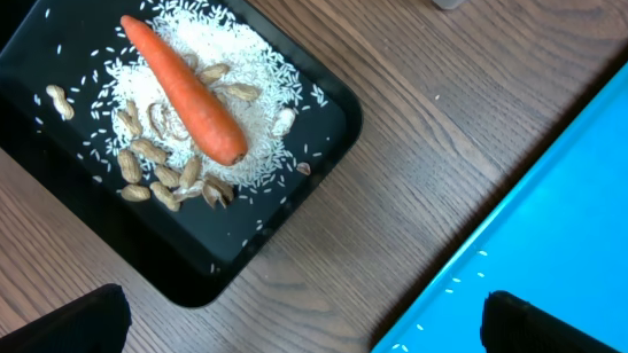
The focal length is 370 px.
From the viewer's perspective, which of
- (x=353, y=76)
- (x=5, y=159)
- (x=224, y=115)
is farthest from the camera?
(x=5, y=159)

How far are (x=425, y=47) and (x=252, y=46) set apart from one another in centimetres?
12.2

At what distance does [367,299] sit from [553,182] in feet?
0.51

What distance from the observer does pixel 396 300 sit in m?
0.28

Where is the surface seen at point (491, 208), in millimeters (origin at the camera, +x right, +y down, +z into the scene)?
(126, 22, 266)

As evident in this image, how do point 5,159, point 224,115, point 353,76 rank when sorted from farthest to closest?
point 5,159 → point 353,76 → point 224,115

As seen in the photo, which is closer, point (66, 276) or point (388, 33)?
point (388, 33)

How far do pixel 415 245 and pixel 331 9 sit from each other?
0.590 ft

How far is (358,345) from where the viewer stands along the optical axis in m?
0.28

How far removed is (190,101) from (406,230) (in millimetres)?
175

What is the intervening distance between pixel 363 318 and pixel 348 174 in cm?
10.9

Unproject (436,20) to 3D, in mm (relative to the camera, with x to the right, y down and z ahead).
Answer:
(85, -108, 257)

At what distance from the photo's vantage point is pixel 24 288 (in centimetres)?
30.3

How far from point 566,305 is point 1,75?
17.99 inches

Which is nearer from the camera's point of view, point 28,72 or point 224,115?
point 224,115

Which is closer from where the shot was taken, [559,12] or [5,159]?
[559,12]

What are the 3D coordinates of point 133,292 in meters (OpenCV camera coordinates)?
(-0.145, 0.094, 0.296)

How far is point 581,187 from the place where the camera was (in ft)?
0.84

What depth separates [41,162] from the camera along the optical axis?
0.27m

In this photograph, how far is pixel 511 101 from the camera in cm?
25.8

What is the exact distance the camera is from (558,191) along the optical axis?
25.7 centimetres

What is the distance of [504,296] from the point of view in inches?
3.53

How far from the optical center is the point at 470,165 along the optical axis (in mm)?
264
